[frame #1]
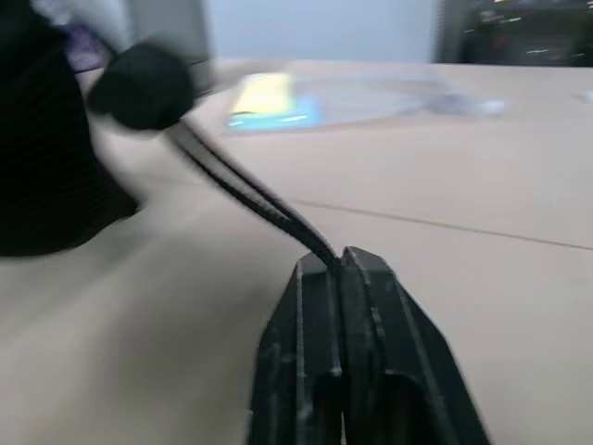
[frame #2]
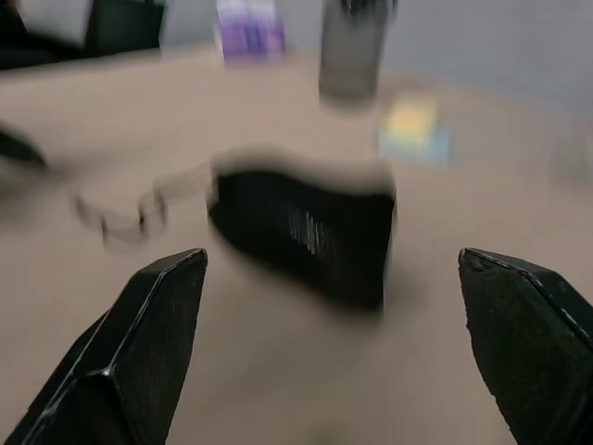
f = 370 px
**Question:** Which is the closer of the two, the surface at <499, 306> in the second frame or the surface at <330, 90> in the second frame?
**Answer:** The surface at <499, 306> in the second frame

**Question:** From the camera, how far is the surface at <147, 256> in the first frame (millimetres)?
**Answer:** 184 millimetres

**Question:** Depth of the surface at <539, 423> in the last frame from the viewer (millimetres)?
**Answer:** 66 millimetres

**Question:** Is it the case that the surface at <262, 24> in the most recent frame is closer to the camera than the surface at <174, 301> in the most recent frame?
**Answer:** No

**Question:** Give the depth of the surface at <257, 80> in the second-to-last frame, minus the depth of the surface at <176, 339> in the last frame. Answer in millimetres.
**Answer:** 327 millimetres

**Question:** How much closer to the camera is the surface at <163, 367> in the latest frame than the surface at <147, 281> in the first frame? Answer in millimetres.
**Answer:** 98 millimetres

